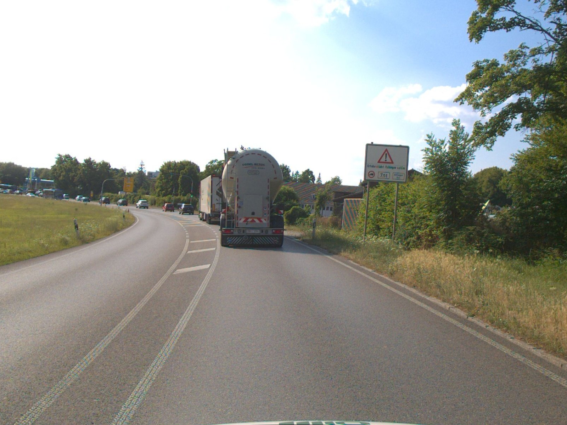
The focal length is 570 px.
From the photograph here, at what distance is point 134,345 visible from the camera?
254 inches

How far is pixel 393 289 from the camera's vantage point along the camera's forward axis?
11160 mm

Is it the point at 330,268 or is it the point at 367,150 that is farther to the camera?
the point at 367,150

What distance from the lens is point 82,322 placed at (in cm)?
772

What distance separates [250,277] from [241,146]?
10.9 m

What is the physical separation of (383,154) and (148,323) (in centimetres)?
1380

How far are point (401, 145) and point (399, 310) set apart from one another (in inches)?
481

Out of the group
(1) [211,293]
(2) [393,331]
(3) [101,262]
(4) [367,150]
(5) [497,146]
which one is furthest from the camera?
(5) [497,146]

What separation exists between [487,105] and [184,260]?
15.3 metres

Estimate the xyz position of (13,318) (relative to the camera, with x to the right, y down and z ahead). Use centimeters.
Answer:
(-371, 139, 797)

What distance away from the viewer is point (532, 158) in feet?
60.8

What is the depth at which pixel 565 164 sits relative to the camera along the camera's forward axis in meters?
16.9

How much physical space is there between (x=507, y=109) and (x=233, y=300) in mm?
18670

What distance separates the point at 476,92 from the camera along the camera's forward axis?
89.3ft

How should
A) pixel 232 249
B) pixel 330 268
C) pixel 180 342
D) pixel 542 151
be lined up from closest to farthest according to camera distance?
pixel 180 342 < pixel 330 268 < pixel 542 151 < pixel 232 249

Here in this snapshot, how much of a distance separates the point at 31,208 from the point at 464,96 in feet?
218

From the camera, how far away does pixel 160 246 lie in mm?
23041

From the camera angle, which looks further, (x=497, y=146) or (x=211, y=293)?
(x=497, y=146)

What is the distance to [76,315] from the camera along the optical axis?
8248 mm

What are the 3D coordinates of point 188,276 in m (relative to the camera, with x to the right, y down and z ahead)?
(-2.17, 1.38, 13.07)

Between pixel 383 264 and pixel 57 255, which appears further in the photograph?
pixel 57 255

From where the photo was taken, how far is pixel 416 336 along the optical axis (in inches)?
276

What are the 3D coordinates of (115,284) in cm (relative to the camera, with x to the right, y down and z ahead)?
(-336, 138, 1150)
